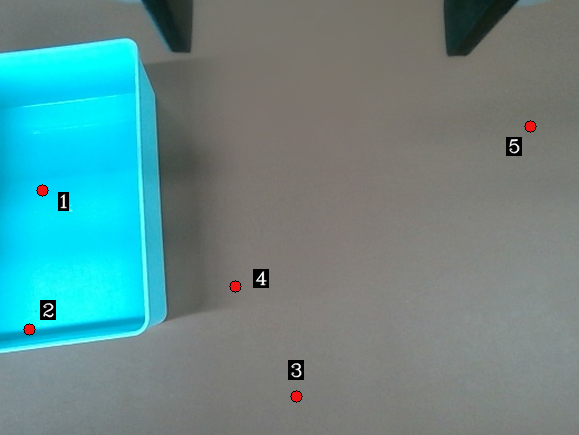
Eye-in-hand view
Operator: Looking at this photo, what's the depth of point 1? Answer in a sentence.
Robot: Point 1 sits about 0.536 meters away.
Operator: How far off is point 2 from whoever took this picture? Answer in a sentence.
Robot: It's 0.502 meters away.
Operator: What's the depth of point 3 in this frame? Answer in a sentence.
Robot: I'd estimate 0.492 meters.
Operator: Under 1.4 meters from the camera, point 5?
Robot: yes
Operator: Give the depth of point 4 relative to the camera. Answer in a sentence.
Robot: I'd estimate 0.517 meters.
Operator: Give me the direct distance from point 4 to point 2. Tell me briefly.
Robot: About 0.245 meters.
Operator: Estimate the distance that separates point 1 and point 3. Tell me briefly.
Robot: About 0.398 meters.
